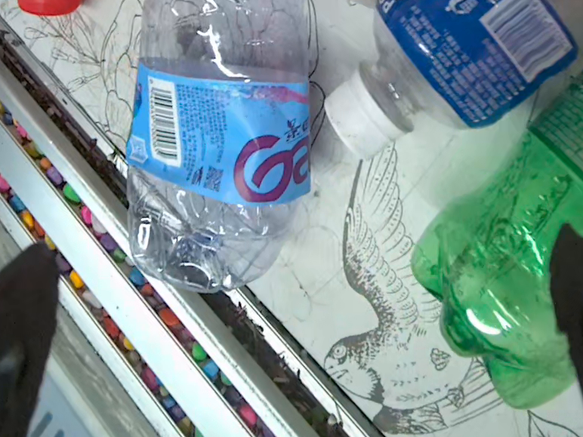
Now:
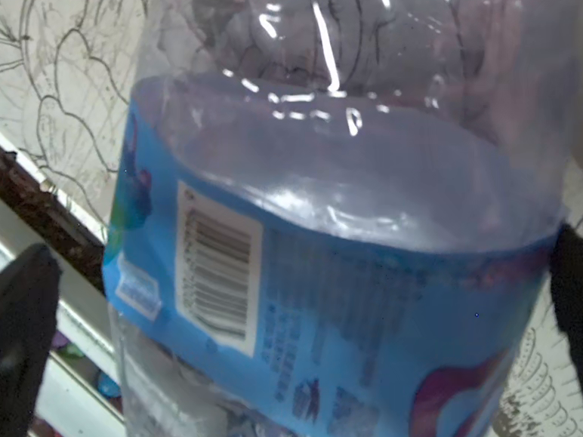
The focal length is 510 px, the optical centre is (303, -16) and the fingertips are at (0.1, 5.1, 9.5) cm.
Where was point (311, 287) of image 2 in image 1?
[196, 115]
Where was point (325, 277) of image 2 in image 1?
[199, 105]
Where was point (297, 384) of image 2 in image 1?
[195, 171]
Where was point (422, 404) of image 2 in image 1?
[240, 160]
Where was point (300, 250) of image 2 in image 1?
[189, 92]
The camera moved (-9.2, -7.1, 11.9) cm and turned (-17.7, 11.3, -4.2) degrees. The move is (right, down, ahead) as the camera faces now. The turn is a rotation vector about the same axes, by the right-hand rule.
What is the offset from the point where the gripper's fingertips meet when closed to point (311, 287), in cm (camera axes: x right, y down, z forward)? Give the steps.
Match in image 1: (196, 115)
Lens distortion: small
Corrected for the turn = (196, 115) rotated by (17.7, -11.3, 4.2) degrees = (85, -55)
Disparity in y = -55 - 287 = -342 px
Pixels from centre = -55 - (-16) = -39 px
Depth = (focal length · move down - pixels from centre · move ahead) / disparity = (510 · (-7.1) - (-39) · 11.9) / (-342) = (-3621 - (-464.1)) / (-342) = -3156.9 / (-342) = 9.2 cm
Right of the camera ≈ 0.1 cm
Down from the camera ≈ 5.1 cm
From the fingertips = (right, down, depth) - fingertips = (0.1, 5.1, 9.2) - (0.1, 5.1, 9.5) = (0.0, 0.0, -0.3) cm
Between the fingers? yes
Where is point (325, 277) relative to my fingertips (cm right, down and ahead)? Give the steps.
Match in image 1: (199, 105)
Lens distortion: small
Corrected for the turn = (199, 105) rotated by (17.7, -11.3, 4.2) degrees = (88, -65)
Disparity in y = -65 - 277 = -342 px
Pixels from centre = -65 - (-16) = -49 px
Depth = (focal length · move down - pixels from centre · move ahead) / disparity = (510 · (-7.1) - (-49) · 11.9) / (-342) = (-3621 - (-583.1)) / (-342) = -3037.9 / (-342) = 8.9 cm
Right of the camera ≈ 0.4 cm
Down from the camera ≈ 4.8 cm
From the fingertips = (right, down, depth) - fingertips = (0.4, 4.8, 8.9) - (0.1, 5.1, 9.5) = (0.3, -0.3, -0.6) cm
Between the fingers? yes
